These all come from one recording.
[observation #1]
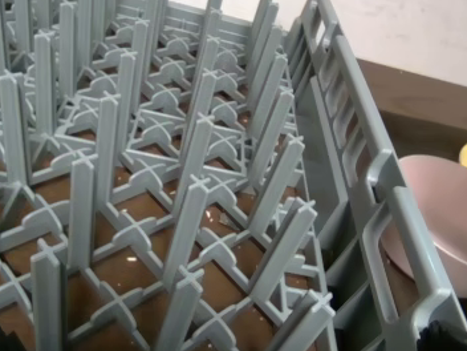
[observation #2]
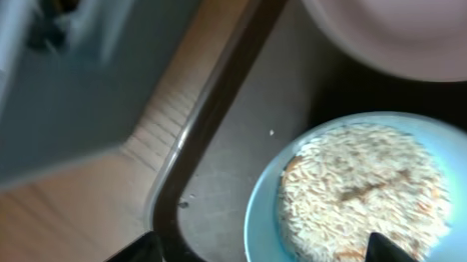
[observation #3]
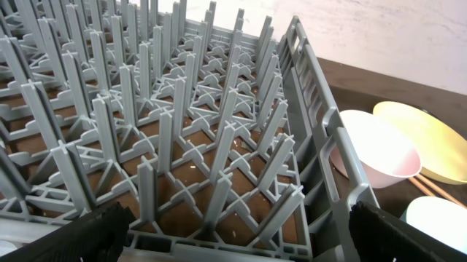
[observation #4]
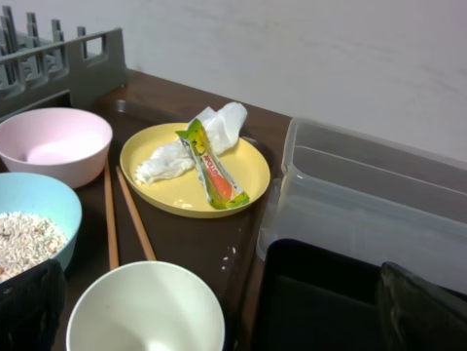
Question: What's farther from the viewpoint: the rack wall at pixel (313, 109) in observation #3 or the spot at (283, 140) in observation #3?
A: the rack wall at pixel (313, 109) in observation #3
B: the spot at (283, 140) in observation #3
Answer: A

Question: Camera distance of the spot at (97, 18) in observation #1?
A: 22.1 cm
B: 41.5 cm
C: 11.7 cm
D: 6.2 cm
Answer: B

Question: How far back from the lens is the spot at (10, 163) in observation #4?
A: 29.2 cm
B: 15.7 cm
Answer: A

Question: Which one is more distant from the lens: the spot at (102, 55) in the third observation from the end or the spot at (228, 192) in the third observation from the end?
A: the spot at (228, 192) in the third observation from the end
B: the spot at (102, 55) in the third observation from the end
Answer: A

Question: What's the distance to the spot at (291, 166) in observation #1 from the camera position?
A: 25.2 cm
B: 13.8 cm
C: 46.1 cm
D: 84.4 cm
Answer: A

